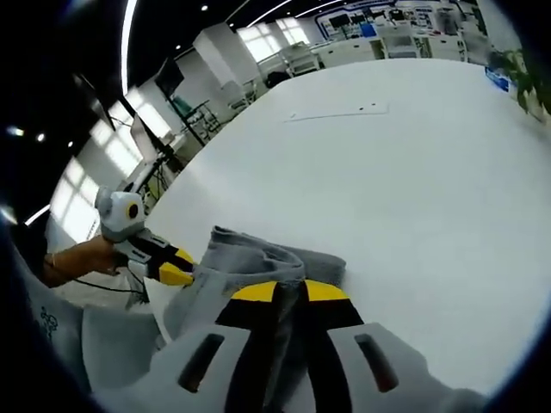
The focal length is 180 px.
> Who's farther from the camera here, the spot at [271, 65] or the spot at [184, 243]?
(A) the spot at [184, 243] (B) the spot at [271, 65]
B
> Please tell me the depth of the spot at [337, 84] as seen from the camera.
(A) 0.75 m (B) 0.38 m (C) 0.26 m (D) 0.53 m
D
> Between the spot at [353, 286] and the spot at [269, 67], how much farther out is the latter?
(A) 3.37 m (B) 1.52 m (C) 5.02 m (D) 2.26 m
D
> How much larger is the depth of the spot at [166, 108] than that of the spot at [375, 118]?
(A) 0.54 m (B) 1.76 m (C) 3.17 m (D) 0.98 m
C
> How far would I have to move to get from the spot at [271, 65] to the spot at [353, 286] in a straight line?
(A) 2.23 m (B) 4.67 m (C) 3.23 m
C
